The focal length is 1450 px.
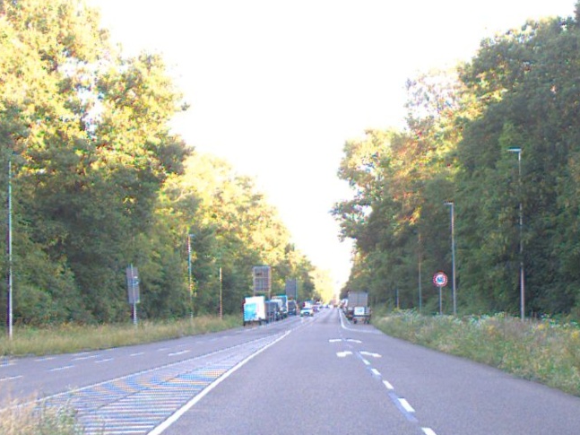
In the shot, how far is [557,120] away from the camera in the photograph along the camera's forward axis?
6800cm

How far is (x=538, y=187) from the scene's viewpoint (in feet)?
224

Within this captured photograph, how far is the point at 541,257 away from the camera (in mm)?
67169

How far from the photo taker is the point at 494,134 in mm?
74269

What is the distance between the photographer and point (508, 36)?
7779 cm

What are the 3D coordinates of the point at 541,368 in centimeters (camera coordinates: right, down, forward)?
(548, 313, 3118)

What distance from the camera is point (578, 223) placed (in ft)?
191

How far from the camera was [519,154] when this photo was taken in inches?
2782

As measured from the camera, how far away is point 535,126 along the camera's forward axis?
252 ft

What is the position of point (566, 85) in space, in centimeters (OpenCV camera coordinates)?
(1230, -557, 6427)

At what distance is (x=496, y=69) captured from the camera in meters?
79.1

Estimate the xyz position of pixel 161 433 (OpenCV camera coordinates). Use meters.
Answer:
(-1.55, 2.50, 17.50)

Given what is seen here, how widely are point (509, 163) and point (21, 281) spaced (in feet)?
79.9
